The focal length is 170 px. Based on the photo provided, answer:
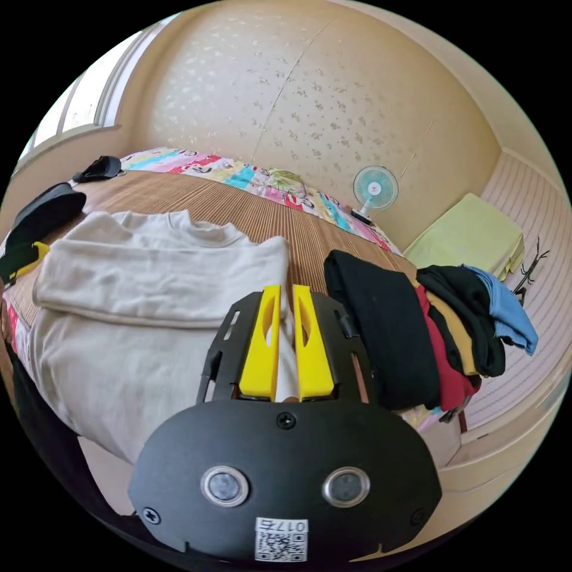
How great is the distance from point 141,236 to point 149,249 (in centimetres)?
6.7

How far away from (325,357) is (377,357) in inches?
9.11

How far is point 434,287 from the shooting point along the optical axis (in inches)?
13.67

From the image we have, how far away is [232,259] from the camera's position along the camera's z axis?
0.29 metres

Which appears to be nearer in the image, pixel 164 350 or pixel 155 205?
pixel 164 350

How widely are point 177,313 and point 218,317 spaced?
5.6 centimetres

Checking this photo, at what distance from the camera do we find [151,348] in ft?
0.51

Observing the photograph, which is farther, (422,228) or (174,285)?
(422,228)

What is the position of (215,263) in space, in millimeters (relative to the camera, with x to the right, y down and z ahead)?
(-122, -50, 277)

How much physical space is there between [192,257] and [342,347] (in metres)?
0.28

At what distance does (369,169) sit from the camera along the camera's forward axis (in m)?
0.98

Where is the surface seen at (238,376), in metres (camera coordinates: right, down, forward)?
(-0.019, 0.035, 0.062)

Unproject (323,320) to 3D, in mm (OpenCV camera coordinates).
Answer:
(20, 16, 88)

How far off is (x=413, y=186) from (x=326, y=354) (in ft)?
6.64

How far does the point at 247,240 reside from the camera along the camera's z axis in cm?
36.8

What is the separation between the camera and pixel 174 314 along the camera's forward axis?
190mm

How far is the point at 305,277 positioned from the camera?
388 mm

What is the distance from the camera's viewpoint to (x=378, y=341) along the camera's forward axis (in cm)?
25.0

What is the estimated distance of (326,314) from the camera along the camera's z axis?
0.09m

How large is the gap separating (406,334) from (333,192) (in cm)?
146.1

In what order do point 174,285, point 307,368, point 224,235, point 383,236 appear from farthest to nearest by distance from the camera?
1. point 383,236
2. point 224,235
3. point 174,285
4. point 307,368

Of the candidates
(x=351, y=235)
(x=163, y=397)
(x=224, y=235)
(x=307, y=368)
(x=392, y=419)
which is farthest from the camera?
(x=351, y=235)

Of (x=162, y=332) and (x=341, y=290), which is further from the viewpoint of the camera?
(x=341, y=290)
